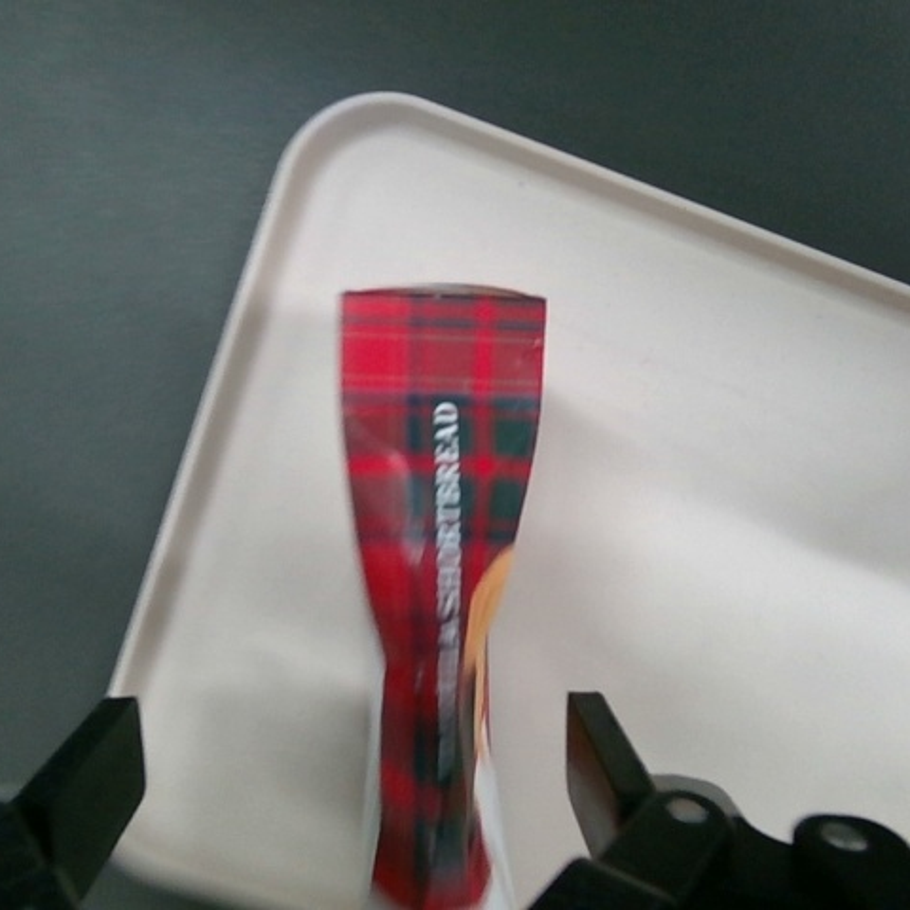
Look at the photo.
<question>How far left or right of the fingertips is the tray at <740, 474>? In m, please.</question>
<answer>0.125 m right</answer>
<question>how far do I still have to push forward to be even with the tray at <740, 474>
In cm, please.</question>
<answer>8.8 cm</answer>
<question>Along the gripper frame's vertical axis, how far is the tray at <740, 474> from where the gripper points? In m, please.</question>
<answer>0.035 m up</answer>
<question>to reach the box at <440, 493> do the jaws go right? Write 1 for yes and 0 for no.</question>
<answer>1</answer>
